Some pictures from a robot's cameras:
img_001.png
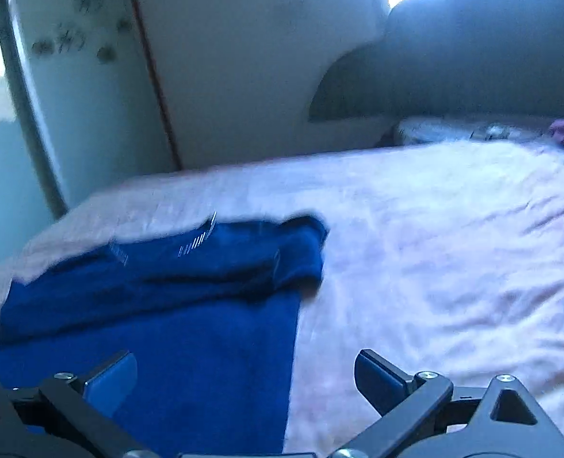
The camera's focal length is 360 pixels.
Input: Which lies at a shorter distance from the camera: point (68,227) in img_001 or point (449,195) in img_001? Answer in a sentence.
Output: Point (449,195) in img_001 is in front.
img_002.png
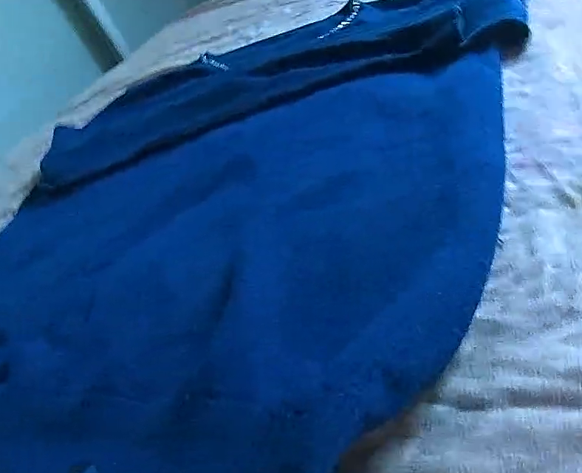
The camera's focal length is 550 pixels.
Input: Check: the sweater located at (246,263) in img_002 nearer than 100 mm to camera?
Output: no
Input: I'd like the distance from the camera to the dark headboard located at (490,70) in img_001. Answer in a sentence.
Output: Its depth is about 1294 mm.
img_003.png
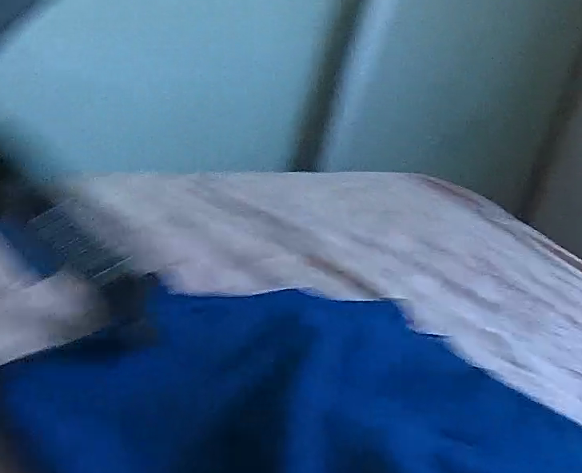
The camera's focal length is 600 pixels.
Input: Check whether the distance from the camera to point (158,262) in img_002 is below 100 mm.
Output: no
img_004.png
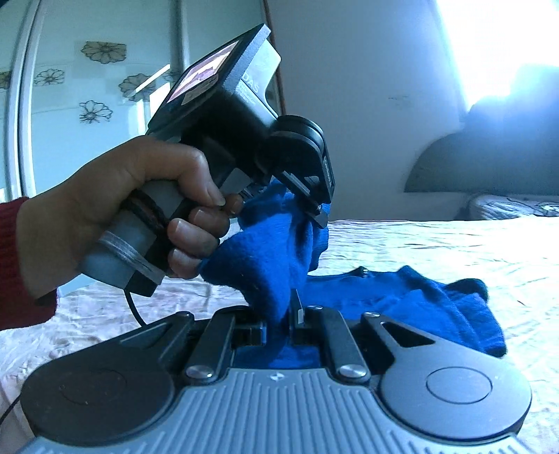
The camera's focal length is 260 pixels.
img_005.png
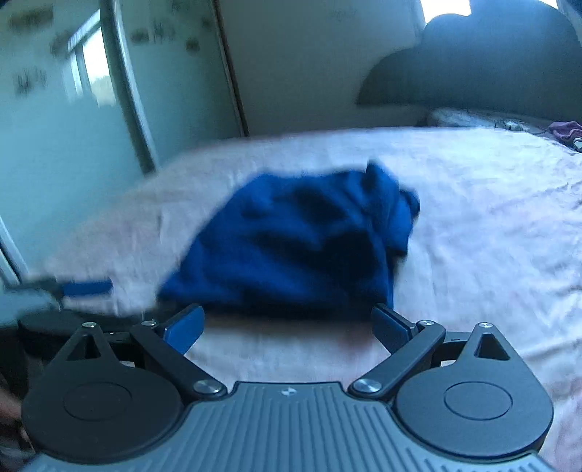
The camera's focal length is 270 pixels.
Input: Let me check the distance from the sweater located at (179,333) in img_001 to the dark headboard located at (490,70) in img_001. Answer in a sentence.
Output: The distance is about 1645 mm.
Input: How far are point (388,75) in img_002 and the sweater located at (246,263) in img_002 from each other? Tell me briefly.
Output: Roughly 192 mm in a straight line.
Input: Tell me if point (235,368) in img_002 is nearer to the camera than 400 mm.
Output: yes
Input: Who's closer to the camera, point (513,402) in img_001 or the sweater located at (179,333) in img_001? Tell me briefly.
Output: Going with point (513,402) in img_001.
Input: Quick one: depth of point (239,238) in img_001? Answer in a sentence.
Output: It's about 495 mm away.
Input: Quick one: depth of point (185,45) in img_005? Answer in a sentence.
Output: I'd estimate 1076 mm.
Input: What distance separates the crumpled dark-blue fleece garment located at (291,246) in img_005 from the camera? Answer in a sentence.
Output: The camera is 240 mm from the crumpled dark-blue fleece garment located at (291,246) in img_005.
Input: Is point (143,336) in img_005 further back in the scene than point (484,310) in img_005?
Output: no
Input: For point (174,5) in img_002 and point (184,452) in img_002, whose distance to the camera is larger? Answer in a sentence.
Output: Point (174,5) in img_002 is the farther one.
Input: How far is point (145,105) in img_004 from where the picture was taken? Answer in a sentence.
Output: Its depth is about 879 mm.
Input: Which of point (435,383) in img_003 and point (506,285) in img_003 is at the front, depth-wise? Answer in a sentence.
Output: It's point (435,383) in img_003.
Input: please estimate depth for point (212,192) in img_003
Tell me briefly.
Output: Estimated at 568 mm.
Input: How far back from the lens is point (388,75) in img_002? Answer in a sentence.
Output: I'd estimate 357 mm.
